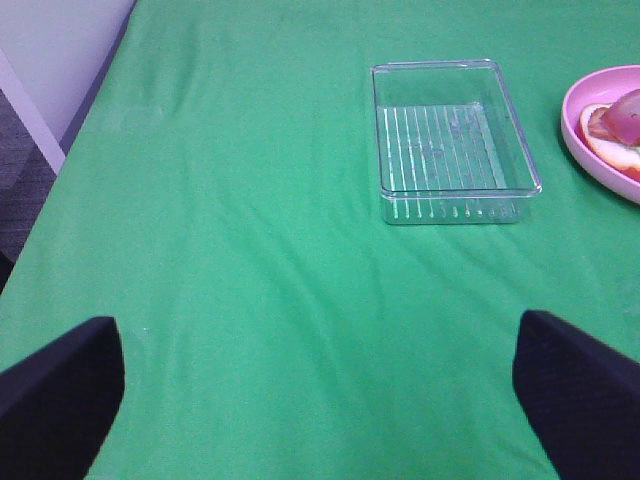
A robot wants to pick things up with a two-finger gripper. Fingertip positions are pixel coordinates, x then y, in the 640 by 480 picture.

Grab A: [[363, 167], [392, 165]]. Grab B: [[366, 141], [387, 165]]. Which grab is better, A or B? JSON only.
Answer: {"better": "A", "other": "finger_hits_object"}

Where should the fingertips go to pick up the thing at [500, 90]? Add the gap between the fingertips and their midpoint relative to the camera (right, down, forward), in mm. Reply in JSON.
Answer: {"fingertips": [[479, 128], [525, 127]], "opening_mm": 44, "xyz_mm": [186, -91, 501]}

